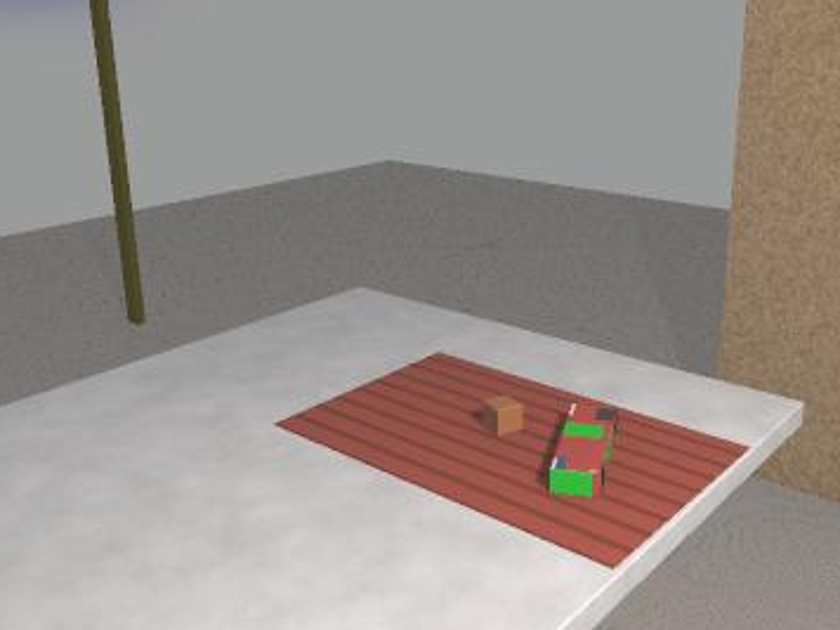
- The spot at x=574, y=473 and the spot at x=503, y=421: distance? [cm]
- 13.6 cm.
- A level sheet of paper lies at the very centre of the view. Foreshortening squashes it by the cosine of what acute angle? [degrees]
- 71 degrees.
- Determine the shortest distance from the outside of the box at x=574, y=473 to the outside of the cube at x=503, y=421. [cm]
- 4.9 cm.
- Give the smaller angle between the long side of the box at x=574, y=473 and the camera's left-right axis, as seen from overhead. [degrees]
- 73 degrees.
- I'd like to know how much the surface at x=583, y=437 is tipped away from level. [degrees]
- 0 degrees.
